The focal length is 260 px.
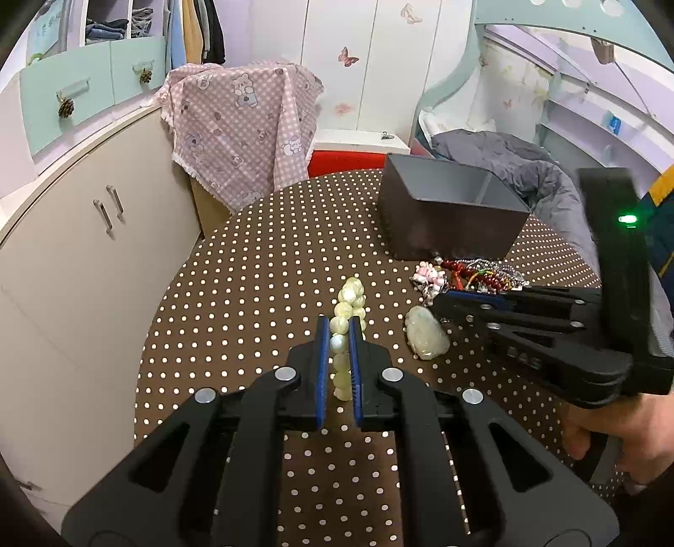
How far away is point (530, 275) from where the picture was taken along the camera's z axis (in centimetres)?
23.8

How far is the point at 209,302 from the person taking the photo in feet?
0.598

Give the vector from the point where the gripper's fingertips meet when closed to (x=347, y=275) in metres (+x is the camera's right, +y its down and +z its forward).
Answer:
(0.008, -0.022, 0.087)

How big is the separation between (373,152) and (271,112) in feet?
2.390

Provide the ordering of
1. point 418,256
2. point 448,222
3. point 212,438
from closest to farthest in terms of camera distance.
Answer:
point 212,438 → point 448,222 → point 418,256

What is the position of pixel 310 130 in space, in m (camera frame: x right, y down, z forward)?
(-0.145, -0.673, 1.230)

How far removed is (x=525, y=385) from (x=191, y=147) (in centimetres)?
111.7

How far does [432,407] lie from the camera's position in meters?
0.061

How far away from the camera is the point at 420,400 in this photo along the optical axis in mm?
64

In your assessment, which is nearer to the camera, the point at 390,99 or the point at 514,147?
the point at 514,147

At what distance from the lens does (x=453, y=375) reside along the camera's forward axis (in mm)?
159

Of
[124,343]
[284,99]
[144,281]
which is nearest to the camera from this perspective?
[124,343]

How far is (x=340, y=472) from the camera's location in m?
0.108

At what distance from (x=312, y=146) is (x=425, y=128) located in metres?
0.704

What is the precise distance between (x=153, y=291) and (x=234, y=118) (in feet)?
2.197

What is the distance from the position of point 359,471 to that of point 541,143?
2.489m

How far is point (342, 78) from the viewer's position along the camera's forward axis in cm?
129.4

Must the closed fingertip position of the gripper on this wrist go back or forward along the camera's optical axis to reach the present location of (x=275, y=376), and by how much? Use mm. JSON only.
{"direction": "back", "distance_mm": 56}

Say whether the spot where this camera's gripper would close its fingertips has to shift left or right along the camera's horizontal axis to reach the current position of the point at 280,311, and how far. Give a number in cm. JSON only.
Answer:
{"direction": "left", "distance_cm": 4.2}

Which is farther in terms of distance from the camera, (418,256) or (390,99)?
(390,99)

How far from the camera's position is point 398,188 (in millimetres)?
220

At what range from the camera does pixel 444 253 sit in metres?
0.234

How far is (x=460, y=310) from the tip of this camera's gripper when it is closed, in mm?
89

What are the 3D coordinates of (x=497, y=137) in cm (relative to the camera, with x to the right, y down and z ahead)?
(97.6, -75.4, 125.3)

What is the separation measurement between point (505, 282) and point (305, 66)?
1575 millimetres

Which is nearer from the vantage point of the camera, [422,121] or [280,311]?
[280,311]

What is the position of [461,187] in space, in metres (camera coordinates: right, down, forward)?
(0.150, -0.089, 0.284)
